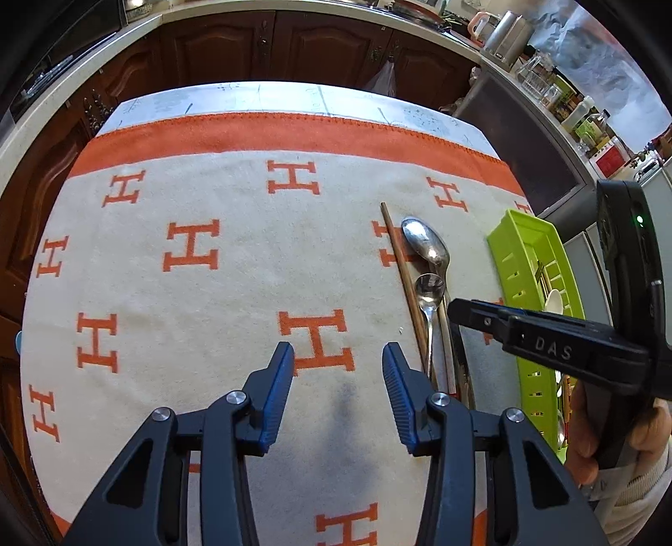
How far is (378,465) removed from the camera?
0.489 ft

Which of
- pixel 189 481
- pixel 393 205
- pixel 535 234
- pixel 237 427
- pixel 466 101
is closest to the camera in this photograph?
pixel 237 427

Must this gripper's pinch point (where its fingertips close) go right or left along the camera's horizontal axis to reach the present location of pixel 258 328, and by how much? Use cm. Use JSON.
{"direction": "left", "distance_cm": 5.1}

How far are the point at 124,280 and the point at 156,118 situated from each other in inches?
9.22

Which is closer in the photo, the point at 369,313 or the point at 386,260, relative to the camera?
the point at 369,313

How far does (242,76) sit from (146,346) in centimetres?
86.2

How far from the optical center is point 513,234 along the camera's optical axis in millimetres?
212

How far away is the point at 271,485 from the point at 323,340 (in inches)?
4.33

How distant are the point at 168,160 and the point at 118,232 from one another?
0.09 metres

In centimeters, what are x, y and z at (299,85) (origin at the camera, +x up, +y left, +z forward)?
(30.3, 5.3, 30.3)

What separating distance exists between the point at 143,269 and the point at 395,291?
0.20 metres

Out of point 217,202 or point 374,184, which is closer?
point 217,202

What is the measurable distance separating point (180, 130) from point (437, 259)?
1.004ft

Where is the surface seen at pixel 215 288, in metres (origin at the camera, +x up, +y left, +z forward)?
(-0.002, 0.084, 0.170)

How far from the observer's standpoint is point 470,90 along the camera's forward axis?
67.2 centimetres

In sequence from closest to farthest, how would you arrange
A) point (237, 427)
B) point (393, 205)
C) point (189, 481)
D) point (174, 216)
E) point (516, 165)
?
point (237, 427) < point (189, 481) < point (174, 216) < point (393, 205) < point (516, 165)

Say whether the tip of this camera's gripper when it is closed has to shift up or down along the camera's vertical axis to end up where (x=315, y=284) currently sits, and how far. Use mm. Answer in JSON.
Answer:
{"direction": "up", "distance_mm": 36}

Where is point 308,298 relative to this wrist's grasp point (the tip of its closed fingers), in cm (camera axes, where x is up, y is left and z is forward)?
(2.5, 1.9, 5.3)

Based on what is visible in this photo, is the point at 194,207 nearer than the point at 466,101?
Yes

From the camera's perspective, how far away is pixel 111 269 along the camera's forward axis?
0.499ft

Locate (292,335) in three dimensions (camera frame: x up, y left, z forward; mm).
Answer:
(-34, 28, 171)

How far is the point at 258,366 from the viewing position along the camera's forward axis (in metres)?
0.16

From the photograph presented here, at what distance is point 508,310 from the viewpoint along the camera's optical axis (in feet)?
0.46

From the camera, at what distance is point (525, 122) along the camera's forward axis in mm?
506

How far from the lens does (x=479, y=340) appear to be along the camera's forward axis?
8.06 inches

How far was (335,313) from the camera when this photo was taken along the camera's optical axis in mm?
184

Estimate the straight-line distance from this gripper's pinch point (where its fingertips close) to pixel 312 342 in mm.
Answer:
45
